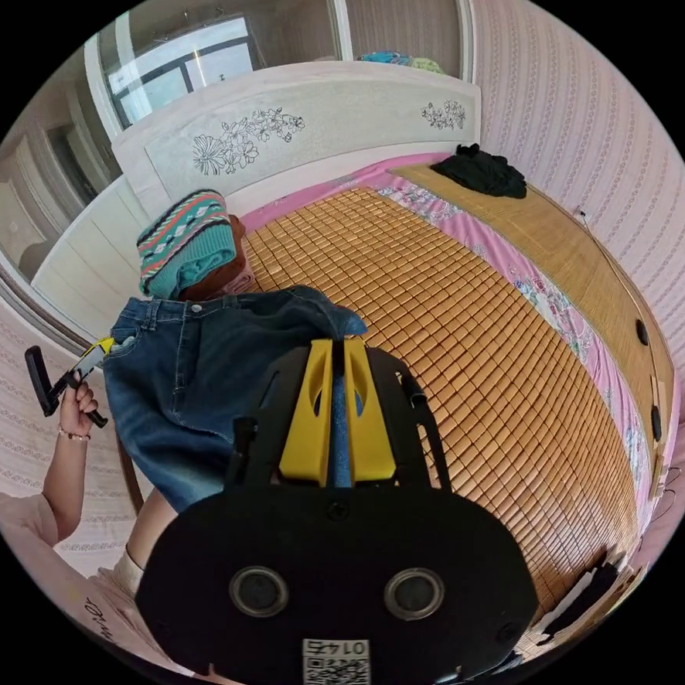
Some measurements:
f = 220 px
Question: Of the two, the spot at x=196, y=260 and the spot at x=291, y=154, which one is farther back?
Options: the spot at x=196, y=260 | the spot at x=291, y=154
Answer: the spot at x=291, y=154

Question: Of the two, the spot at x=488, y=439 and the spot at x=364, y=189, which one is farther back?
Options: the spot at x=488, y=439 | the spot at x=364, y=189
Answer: the spot at x=364, y=189

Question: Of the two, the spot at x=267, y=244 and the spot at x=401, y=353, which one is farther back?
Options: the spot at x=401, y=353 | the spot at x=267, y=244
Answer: the spot at x=267, y=244

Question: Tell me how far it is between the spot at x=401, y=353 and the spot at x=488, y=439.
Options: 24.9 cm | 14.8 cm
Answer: 24.9 cm

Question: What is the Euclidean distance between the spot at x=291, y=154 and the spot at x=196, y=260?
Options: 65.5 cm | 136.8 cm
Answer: 65.5 cm

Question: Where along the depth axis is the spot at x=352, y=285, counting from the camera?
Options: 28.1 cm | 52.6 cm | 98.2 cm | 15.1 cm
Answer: 52.6 cm

